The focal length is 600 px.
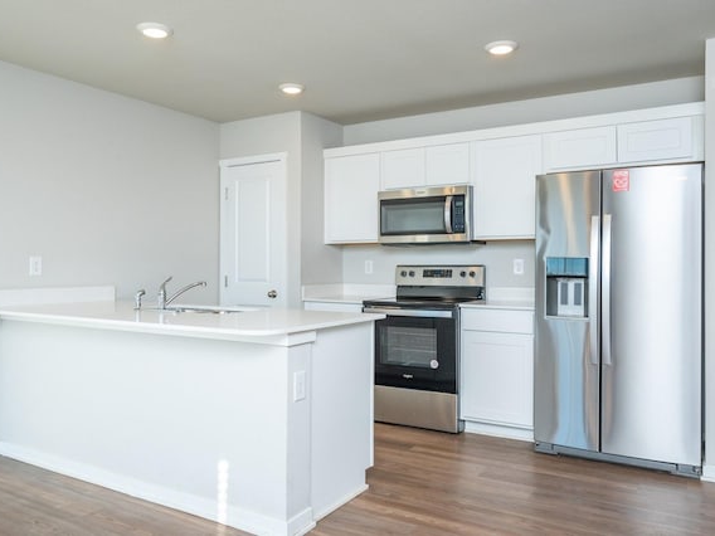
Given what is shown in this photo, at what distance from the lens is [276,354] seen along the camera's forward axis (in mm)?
2505

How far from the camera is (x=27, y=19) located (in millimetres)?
2958

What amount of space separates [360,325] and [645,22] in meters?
2.09

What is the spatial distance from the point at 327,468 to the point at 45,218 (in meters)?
2.44

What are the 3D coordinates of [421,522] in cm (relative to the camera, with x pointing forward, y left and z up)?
(266, -28, -113)

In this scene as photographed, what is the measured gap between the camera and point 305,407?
2.59 meters

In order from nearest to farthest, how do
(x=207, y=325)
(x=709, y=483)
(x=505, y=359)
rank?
(x=207, y=325)
(x=709, y=483)
(x=505, y=359)

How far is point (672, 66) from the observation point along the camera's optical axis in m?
3.72

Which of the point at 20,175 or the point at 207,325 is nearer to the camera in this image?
the point at 207,325

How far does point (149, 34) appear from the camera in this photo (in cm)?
312

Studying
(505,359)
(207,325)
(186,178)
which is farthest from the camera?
(186,178)

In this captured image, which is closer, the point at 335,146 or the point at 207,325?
the point at 207,325

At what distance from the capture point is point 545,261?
361 centimetres

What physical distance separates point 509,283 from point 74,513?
124 inches

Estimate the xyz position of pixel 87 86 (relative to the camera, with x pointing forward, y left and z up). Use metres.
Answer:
(4.02, 1.83, 1.23)

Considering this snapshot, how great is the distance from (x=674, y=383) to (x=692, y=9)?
6.23 ft

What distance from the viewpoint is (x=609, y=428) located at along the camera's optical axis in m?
3.42

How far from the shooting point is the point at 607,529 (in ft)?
8.59

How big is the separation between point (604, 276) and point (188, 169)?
10.5ft

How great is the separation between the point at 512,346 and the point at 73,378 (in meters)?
2.66

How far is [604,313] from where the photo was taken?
3.41m

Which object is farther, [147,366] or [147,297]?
[147,297]

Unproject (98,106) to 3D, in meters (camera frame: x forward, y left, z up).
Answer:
(4.11, 1.79, 1.12)
